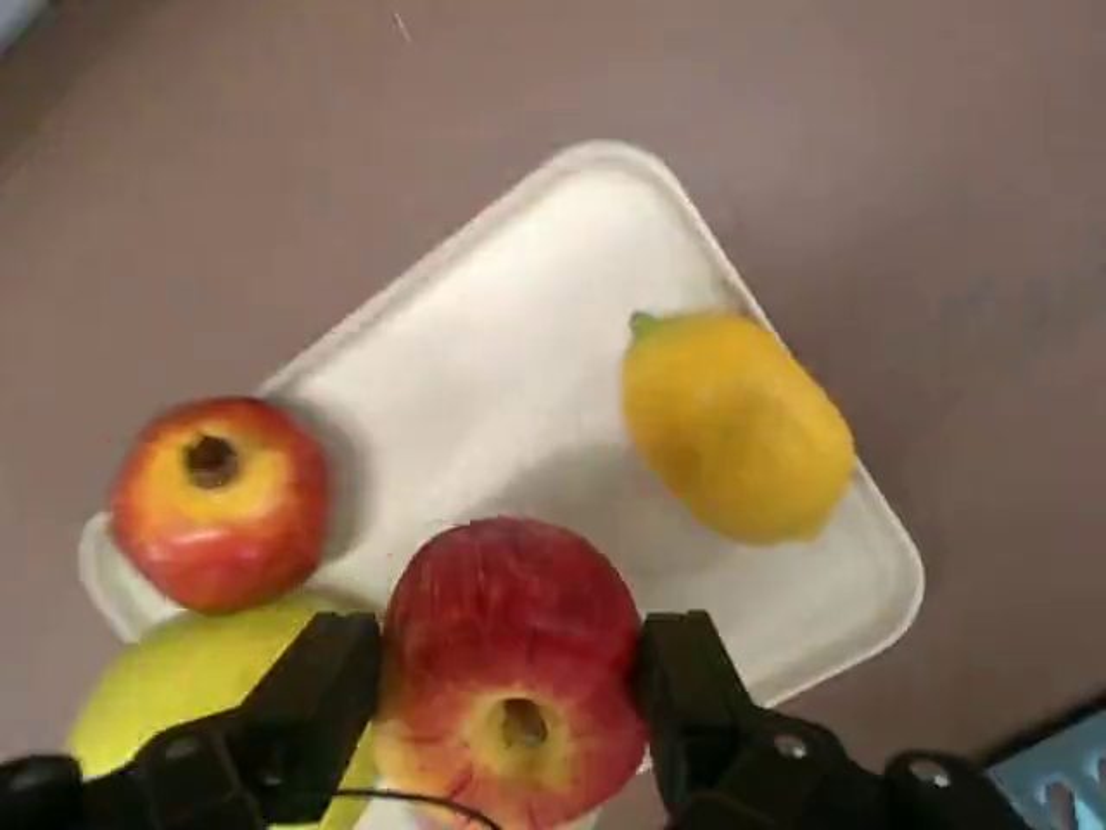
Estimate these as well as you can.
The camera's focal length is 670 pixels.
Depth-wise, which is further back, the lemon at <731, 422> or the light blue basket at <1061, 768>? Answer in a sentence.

For the lemon at <731, 422> versus the light blue basket at <1061, 768>, the deeper object is the light blue basket.

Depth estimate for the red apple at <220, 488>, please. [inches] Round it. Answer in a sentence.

The red apple at <220, 488> appears at a camera distance of 9in.

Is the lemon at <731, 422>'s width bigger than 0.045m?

yes

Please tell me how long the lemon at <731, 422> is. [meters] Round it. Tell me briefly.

The length of the lemon at <731, 422> is about 0.09m.

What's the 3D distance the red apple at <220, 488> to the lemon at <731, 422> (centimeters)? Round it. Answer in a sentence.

Measured in 3D, the distance from the red apple at <220, 488> to the lemon at <731, 422> is 17cm.

